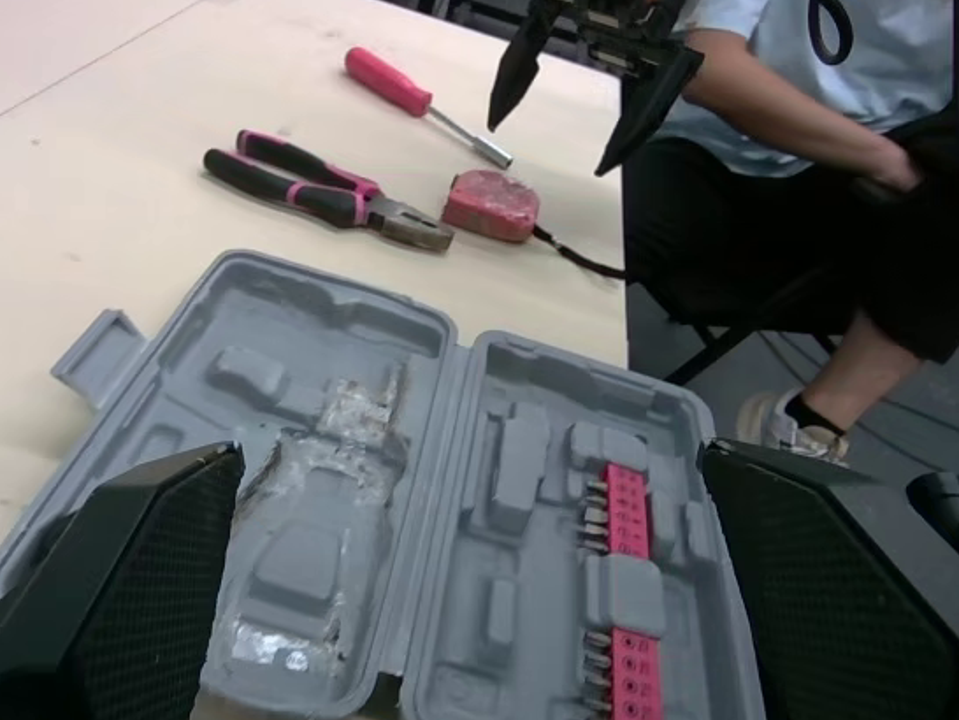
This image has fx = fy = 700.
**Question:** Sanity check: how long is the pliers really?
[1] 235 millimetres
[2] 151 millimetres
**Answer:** 2

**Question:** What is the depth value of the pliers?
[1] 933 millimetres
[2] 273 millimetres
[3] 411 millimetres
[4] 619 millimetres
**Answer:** 3

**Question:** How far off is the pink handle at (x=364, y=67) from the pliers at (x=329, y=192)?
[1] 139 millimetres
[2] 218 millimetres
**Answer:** 2

